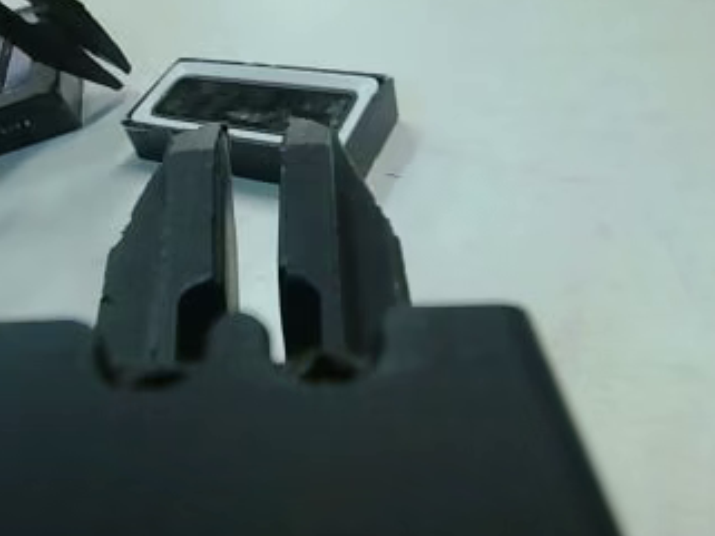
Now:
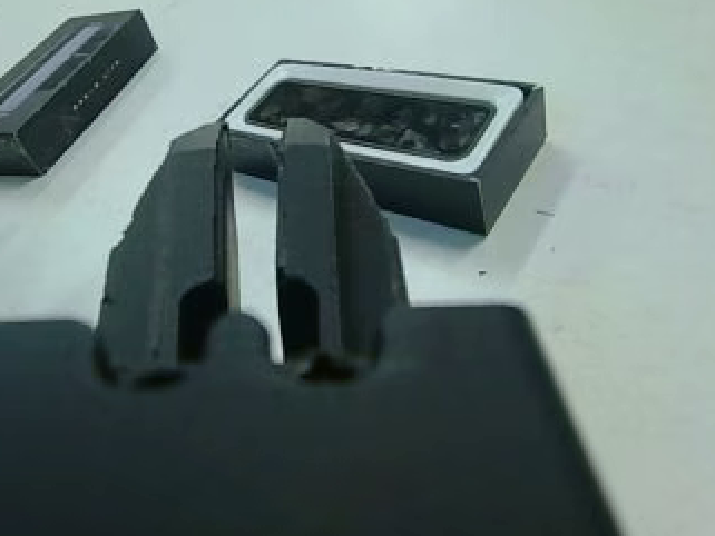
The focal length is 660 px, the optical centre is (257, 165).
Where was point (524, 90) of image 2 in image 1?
[379, 80]
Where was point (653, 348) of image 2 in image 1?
[473, 272]
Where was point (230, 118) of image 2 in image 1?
[138, 112]
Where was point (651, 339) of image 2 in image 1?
[471, 265]
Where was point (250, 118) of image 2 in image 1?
[157, 112]
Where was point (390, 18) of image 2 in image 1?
[273, 16]
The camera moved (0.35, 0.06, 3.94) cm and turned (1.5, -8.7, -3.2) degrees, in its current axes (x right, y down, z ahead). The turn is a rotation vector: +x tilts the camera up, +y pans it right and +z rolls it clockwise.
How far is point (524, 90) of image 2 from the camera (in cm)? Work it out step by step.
Match in image 1: (379, 80)
Lens distortion: small
Corrected for the turn = (379, 80) rotated by (-1.5, 8.7, 3.2) degrees = (490, 104)
Shift in x = 490 − 524 = -34 px
Pixels from centre = 490 − 257 = 233 px
Depth = (focal length × move right − pixels from centre × move ahead) / shift = (660 × 0.35 − 233 × 3.94) / (-34) = (231 − 918.02) / (-34) = -687.02 / (-34) = 20.2 cm
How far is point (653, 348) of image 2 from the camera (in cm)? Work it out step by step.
Match in image 1: (473, 272)
Lens distortion: small
Corrected for the turn = (473, 272) rotated by (-1.5, 8.7, 3.2) degrees = (585, 313)
Shift in x = 585 − 653 = -68 px
Pixels from centre = 585 − 257 = 328 px
Depth = (focal length × move right − pixels from centre × move ahead) / shift = (660 × 0.35 − 328 × 3.94) / (-68) = (231 − 1292.32) / (-68) = -1061.32 / (-68) = 15.6 cm
